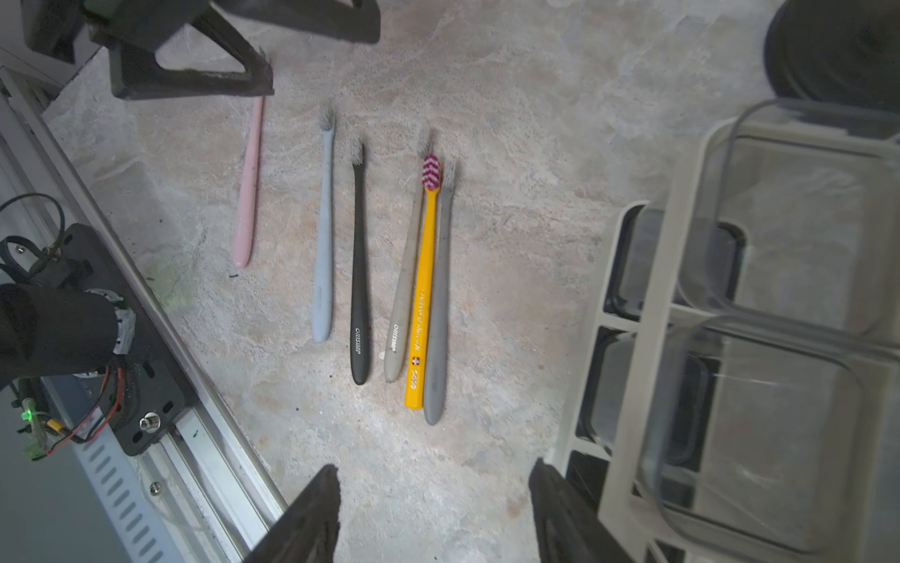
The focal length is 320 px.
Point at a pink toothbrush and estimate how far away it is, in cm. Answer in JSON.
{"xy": [242, 245], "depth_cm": 27.5}
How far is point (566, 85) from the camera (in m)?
0.25
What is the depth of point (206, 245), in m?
0.29
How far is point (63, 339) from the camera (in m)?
0.23
